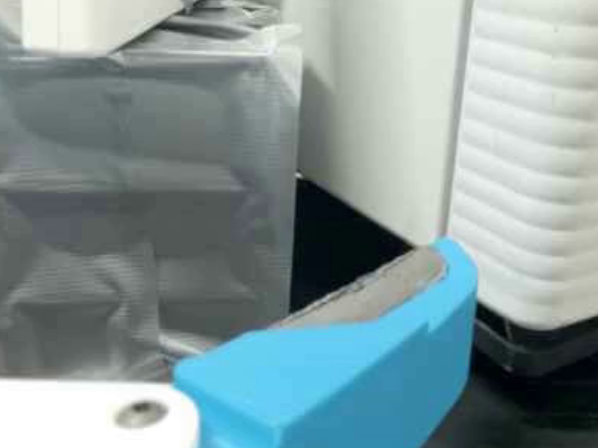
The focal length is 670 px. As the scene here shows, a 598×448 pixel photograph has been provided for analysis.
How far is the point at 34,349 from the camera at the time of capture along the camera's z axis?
22.0 cm

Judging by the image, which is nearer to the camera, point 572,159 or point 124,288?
point 572,159

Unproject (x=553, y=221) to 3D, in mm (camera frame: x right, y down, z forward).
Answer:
(66, 0, 171)

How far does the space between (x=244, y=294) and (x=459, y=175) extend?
75mm

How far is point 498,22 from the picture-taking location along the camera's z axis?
0.17m

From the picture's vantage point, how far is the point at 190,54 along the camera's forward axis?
0.593ft

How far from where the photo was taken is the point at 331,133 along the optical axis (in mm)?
255

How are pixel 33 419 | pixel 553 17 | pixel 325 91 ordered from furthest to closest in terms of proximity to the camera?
1. pixel 325 91
2. pixel 553 17
3. pixel 33 419

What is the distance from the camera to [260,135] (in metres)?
0.19

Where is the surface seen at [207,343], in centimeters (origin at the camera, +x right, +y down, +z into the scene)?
(-2.8, 3.7, 21.9)

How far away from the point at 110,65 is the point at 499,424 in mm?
156

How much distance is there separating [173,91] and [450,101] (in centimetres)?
7.8

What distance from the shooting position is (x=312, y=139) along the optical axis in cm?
26.8

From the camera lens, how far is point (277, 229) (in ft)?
0.66

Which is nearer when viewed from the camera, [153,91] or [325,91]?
[153,91]

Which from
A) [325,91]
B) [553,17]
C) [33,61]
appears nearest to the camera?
[553,17]

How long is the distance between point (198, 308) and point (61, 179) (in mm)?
55

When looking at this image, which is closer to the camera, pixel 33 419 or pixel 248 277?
pixel 33 419

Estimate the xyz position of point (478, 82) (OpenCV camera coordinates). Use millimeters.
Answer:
(49, -39, 179)

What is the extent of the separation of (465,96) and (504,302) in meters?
0.06

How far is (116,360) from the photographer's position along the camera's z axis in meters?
0.22

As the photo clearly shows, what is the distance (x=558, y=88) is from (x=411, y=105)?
56 mm

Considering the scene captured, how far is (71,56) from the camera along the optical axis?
18.1 cm
